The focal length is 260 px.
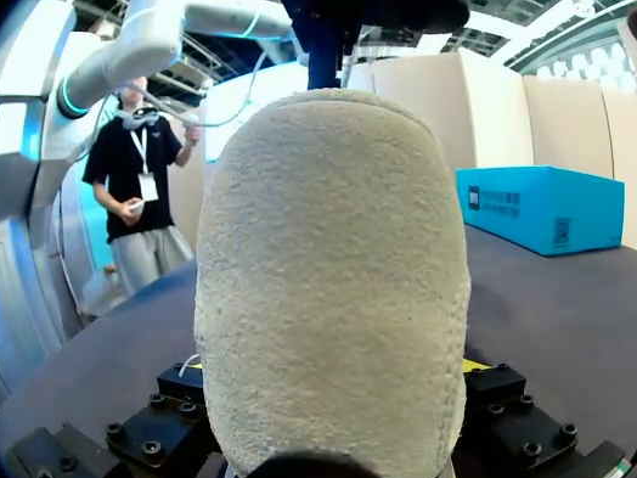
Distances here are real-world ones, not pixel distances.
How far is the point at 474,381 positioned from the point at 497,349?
102 millimetres

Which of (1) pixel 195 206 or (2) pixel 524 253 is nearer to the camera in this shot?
(2) pixel 524 253

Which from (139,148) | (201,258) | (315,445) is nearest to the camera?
(315,445)

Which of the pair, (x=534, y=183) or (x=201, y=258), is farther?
(x=534, y=183)

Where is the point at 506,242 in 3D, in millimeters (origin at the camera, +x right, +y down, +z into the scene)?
(339, 0, 375)

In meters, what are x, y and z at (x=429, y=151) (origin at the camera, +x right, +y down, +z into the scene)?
(0.028, -0.023, 0.058)

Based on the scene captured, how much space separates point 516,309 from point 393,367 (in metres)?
0.210

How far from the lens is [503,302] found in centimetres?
19.0

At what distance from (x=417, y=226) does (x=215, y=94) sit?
219.7 centimetres

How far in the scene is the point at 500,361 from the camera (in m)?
0.120

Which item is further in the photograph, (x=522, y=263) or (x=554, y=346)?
(x=522, y=263)

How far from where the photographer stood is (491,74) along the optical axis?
1.266 m

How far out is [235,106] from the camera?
1.684 m

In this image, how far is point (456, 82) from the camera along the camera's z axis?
4.319 feet

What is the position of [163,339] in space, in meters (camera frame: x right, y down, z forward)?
(-0.148, 0.090, 0.195)

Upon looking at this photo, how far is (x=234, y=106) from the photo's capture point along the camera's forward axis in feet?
5.532

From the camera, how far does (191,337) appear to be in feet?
0.655

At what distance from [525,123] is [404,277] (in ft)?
7.631

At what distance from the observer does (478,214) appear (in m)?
0.499

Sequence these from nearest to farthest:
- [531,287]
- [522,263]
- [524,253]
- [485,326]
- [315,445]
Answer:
[315,445]
[485,326]
[531,287]
[522,263]
[524,253]

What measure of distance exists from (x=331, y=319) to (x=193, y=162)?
93.05 inches

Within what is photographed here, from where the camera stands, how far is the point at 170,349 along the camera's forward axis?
7.06 inches

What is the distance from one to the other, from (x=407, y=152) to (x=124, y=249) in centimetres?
117.1
